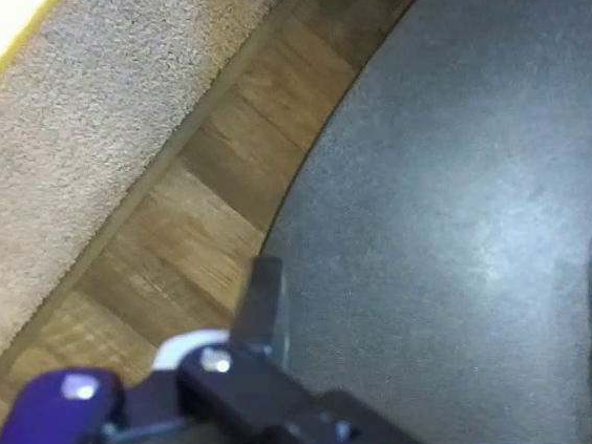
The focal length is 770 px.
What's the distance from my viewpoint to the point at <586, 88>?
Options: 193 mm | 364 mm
364 mm
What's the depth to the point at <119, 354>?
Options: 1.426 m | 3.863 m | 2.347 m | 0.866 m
1.426 m
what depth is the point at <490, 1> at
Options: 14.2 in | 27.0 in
14.2 in
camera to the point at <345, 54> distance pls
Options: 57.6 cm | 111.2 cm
111.2 cm
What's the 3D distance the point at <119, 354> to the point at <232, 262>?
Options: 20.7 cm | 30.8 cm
30.8 cm
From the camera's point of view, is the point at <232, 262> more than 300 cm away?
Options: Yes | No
No
